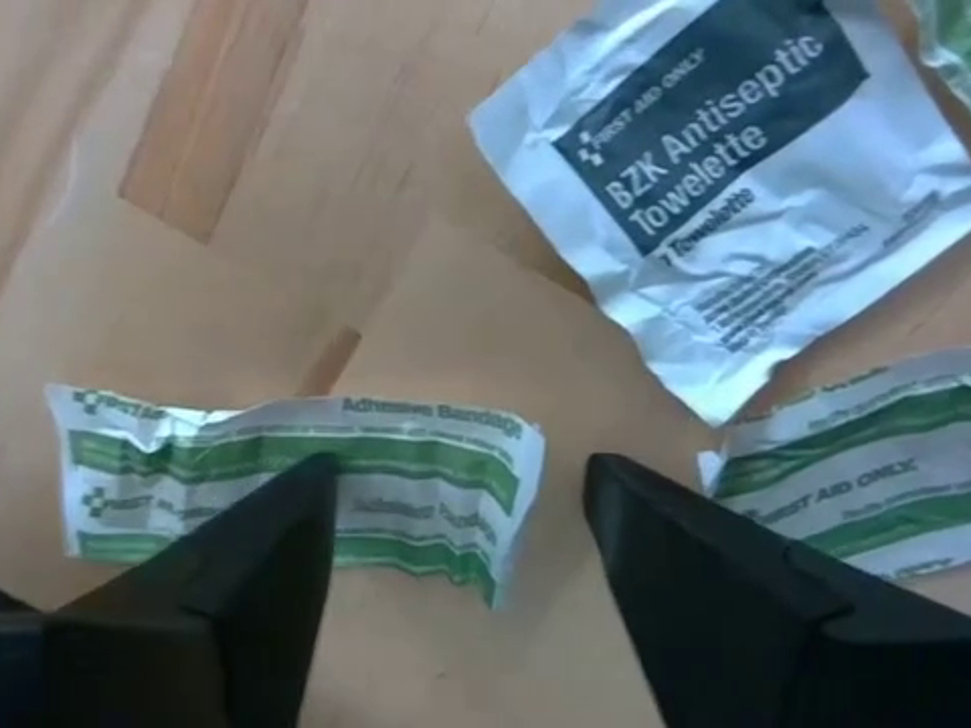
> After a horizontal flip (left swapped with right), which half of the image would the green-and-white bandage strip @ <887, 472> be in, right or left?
left
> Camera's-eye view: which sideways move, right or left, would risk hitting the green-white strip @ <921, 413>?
right
